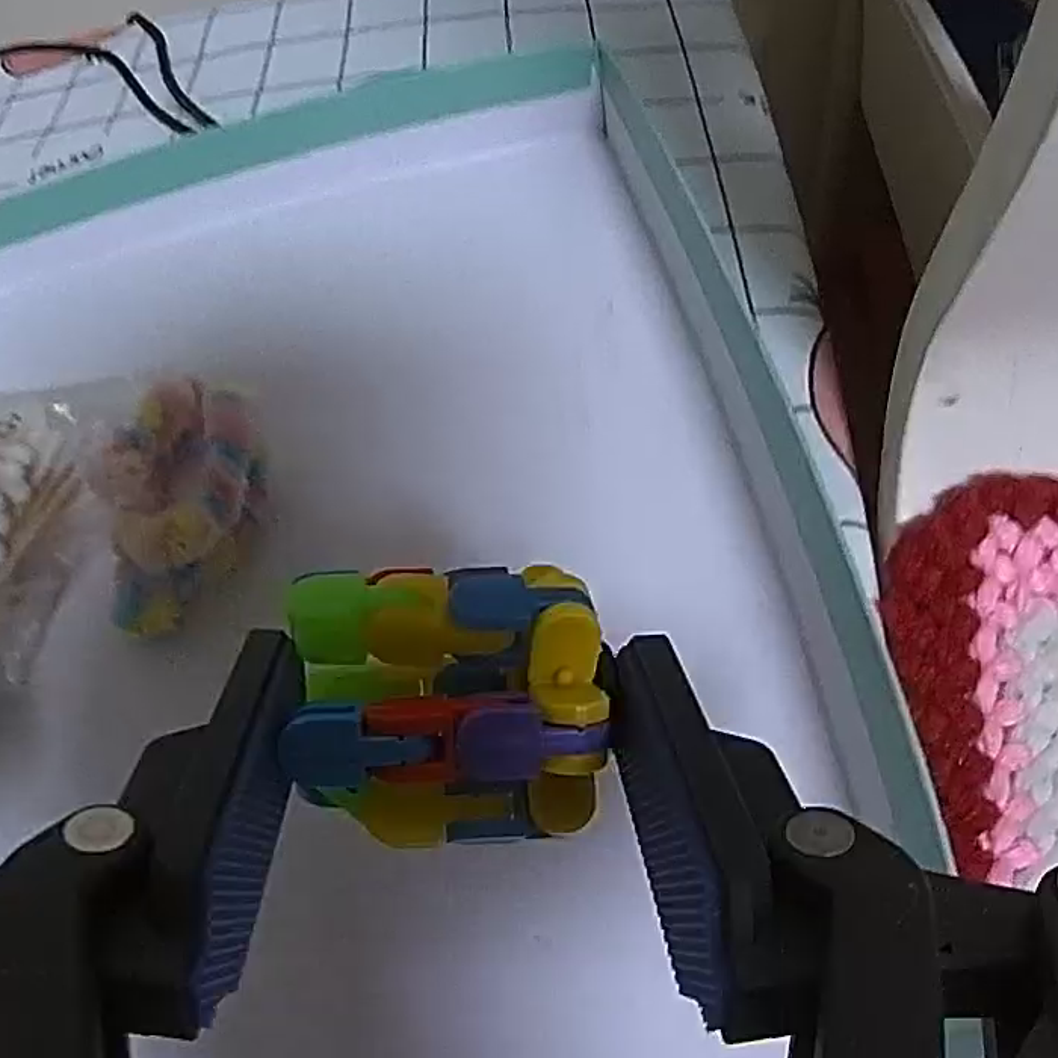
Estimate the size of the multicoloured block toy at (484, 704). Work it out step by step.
Physical size ≈ 3.6 cm
Endpoints: (301, 709), (608, 702)
Size in pixels = sqrt((608 - 301)^2 + (709 - 702)^2) = 307 px
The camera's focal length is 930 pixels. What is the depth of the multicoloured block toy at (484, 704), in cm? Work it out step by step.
Depth = focal length * physical size / size in pixels = 930 * 3.6 / 307 = 10.9 cm
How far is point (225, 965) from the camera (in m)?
0.07
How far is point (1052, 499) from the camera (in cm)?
16.9
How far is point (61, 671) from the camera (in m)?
0.19
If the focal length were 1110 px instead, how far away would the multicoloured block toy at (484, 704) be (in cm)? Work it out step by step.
Depth = focal length * physical size / size in pixels = 1110 * 3.6 / 307 = 13.0 cm
